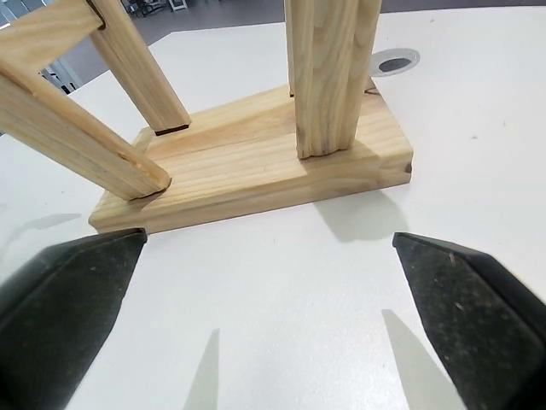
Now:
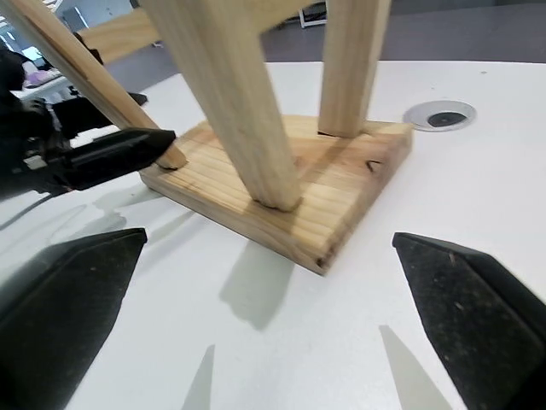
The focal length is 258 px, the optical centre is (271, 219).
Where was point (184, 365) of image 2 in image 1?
[187, 268]
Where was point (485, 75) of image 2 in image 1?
[431, 23]
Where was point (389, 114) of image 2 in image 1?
hidden
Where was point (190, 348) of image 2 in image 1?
[190, 257]
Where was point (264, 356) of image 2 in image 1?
[247, 253]
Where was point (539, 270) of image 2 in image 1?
[449, 167]
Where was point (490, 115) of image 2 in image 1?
[430, 58]
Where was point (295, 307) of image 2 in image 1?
[269, 219]
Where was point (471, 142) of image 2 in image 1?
[411, 81]
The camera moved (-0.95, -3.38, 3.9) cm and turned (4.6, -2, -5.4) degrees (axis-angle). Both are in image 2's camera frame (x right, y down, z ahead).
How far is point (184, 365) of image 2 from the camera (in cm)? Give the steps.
Same point in image 1: (187, 268)
Lens distortion: small
Corrected for the turn = (187, 268) rotated by (-4.6, 2, 5.4) degrees = (190, 281)
Shift in y = 281 - 365 = -84 px
Pixels from centre = 281 - 219 = 62 px
Depth = (focal length * move down - pixels from centre * move ahead) / shift = (258 * (-3.38) - 62 * 3.9) / (-84) = (-872.04 - 241.8) / (-84) = -1113.84 / (-84) = 13.3 cm
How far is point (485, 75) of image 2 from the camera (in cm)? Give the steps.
Same point in image 1: (431, 23)
Lens distortion: small
Corrected for the turn = (431, 23) rotated by (-4.6, 2, 5.4) degrees = (451, 65)
Shift in x = 451 - 485 = -34 px
Pixels from centre = 451 - 271 = 180 px
Depth = (focal length * move right - pixels from centre * move ahead) / shift = (258 * (-0.95) - 180 * 3.9) / (-34) = (-245.1 - 702) / (-34) = -947.1 / (-34) = 27.9 cm
